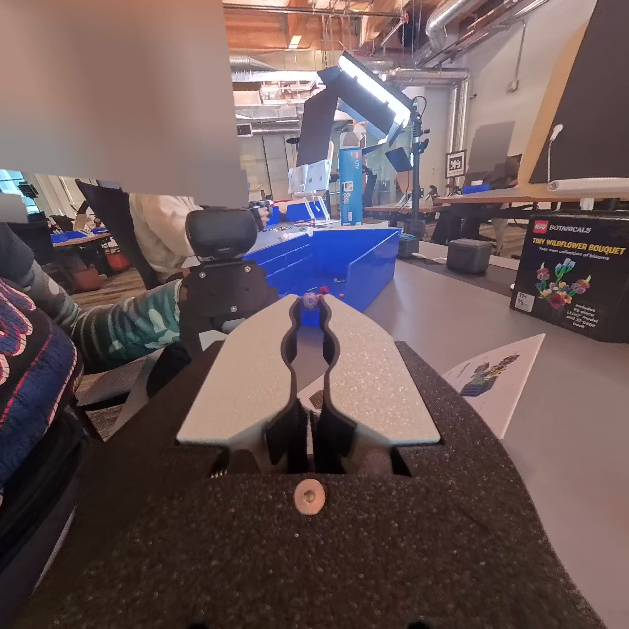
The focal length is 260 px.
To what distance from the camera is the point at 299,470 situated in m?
0.192

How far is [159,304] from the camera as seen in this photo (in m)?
0.305

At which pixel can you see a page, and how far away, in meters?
(490, 377), 0.185 meters

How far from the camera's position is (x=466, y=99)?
188.20 inches

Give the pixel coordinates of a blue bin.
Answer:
(340,262)

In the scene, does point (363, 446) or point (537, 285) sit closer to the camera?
point (363, 446)

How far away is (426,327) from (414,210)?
787mm

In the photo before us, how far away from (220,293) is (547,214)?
1.323 ft

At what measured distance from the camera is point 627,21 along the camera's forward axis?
32.9 cm

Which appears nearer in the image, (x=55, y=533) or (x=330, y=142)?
(x=55, y=533)

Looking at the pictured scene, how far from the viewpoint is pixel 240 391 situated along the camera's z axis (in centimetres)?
7.6

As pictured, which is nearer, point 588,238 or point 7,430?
point 7,430

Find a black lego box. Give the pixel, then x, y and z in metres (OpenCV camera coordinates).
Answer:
(571, 276), at (0.306, -0.046, 0.313)

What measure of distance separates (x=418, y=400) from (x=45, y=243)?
9.919 feet

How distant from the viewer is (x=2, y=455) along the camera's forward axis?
18.2 centimetres

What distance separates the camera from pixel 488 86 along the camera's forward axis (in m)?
4.454

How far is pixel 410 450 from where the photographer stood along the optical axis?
2.45 inches

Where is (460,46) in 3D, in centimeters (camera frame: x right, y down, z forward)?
(236.5, -435.0, 428.7)

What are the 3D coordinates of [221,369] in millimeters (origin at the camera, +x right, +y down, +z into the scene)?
(-29, 17, 83)

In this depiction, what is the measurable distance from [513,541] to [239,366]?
7.4 cm
